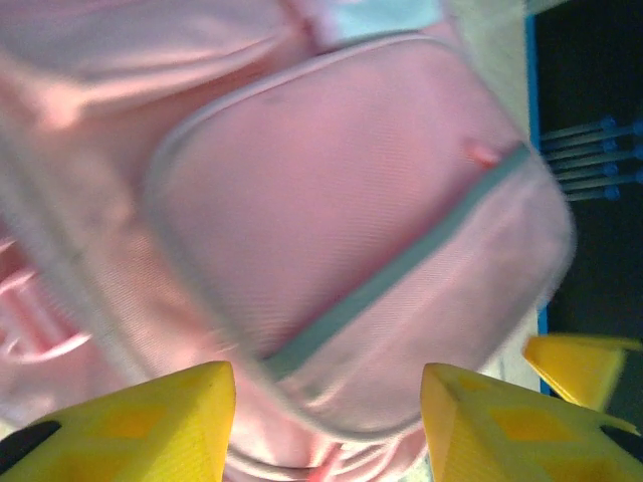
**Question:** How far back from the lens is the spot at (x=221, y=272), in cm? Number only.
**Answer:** 13.6

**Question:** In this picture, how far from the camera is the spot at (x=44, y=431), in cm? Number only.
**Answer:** 6.2

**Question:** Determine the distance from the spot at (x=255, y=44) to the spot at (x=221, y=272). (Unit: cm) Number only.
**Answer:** 9.5

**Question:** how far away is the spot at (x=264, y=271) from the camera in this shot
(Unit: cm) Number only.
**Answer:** 14.2

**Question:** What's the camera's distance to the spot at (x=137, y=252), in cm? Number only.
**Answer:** 13.6

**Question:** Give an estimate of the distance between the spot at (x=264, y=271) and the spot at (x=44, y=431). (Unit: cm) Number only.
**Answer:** 8.6

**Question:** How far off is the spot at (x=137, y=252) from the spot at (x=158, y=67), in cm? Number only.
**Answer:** 6.5

